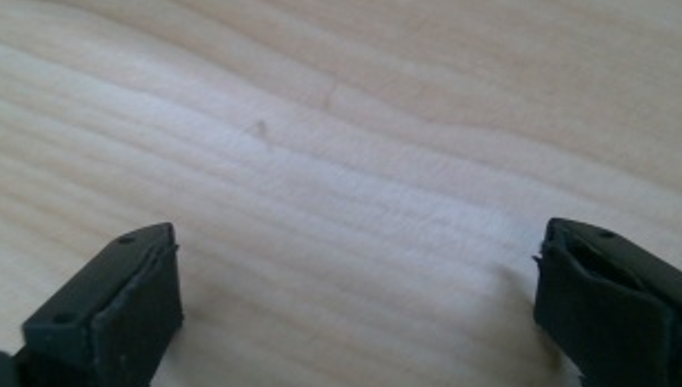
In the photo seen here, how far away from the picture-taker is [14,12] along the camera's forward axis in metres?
0.136

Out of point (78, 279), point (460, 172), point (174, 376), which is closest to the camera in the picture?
point (78, 279)

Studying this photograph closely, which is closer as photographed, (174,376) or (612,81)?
(174,376)

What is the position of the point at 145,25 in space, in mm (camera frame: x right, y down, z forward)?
(-55, -47, 135)

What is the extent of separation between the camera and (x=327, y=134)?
122mm

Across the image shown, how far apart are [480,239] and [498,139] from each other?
0.090 feet

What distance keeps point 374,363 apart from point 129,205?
66 millimetres

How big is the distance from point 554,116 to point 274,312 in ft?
0.280

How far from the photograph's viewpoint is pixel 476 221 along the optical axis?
0.370ft

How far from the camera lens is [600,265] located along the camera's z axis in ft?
0.248

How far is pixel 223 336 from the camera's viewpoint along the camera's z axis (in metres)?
0.099

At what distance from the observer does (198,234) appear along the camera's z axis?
0.358 ft

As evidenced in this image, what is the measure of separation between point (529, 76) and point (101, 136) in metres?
0.112

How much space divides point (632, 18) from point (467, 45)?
0.158ft

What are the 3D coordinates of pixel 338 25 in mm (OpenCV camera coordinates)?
(-1, -47, 137)

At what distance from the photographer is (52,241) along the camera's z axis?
0.107 m

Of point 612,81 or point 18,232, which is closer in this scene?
point 18,232

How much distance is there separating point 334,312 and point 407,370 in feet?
0.062

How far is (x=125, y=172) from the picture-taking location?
11.5cm

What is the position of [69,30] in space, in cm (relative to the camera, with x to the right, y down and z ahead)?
(-7.6, -4.6, 13.4)

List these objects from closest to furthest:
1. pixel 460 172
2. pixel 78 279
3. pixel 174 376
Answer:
pixel 78 279 < pixel 174 376 < pixel 460 172

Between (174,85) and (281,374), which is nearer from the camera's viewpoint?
(281,374)

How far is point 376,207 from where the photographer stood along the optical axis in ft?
0.372
